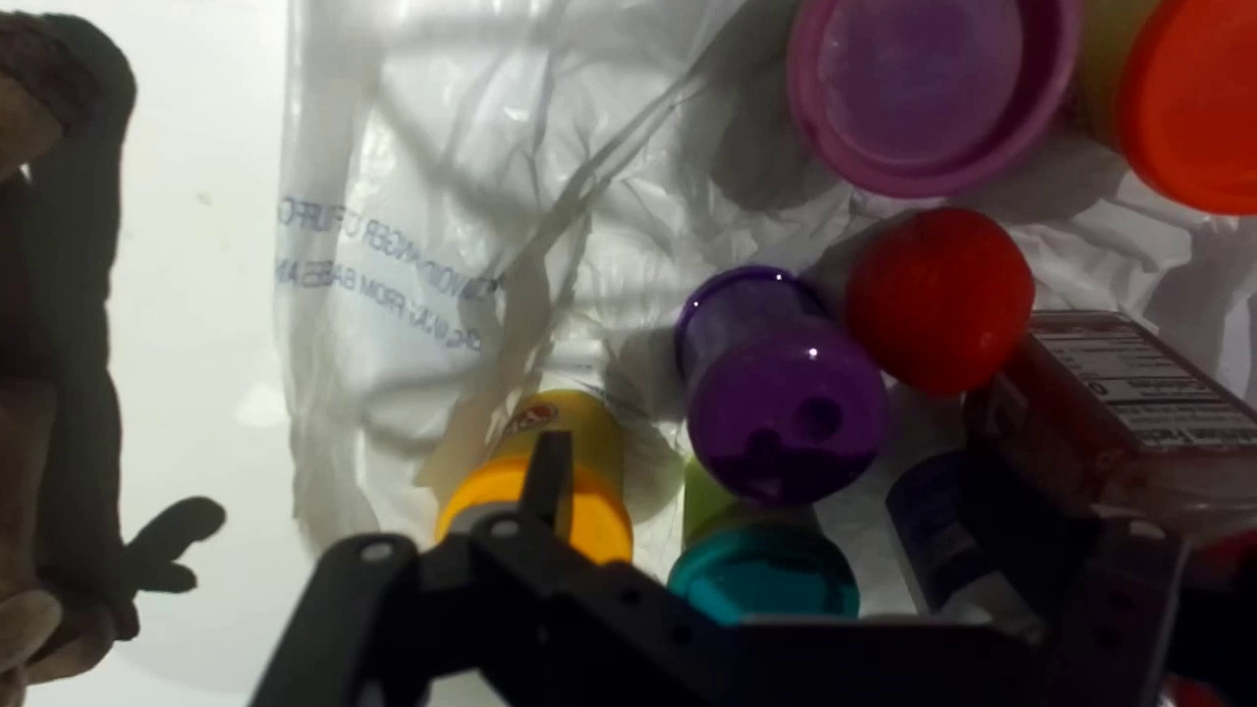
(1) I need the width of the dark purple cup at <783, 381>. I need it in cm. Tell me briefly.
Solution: 4.2cm
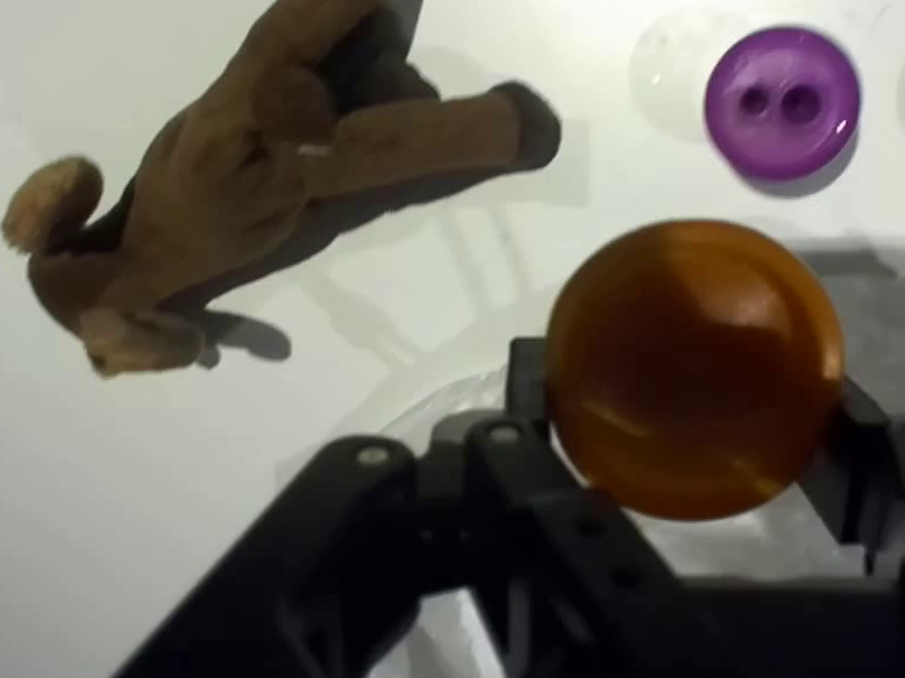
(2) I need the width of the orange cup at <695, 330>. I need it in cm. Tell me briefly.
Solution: 4.9cm
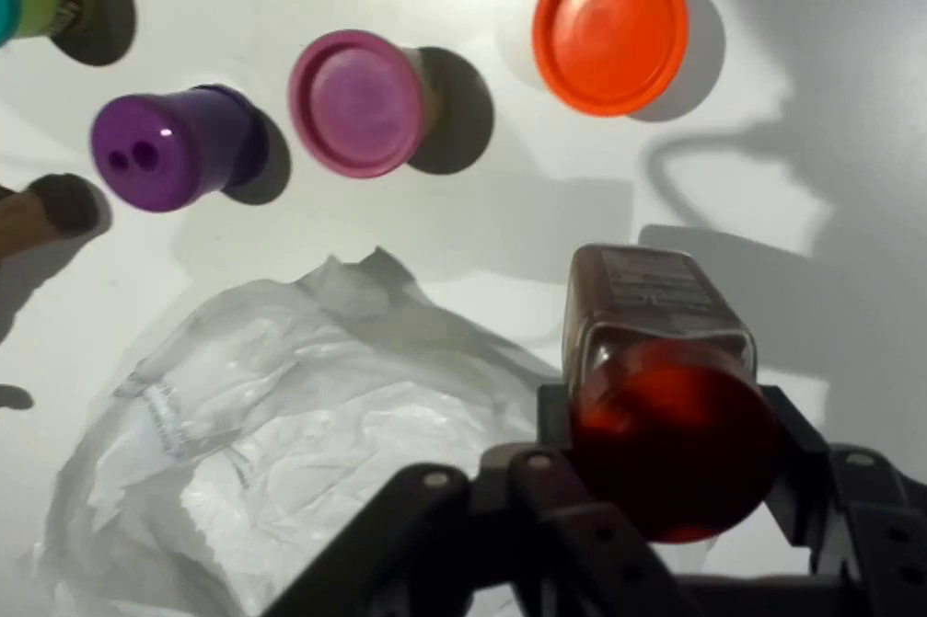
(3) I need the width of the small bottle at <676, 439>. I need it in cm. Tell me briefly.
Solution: 3.8cm
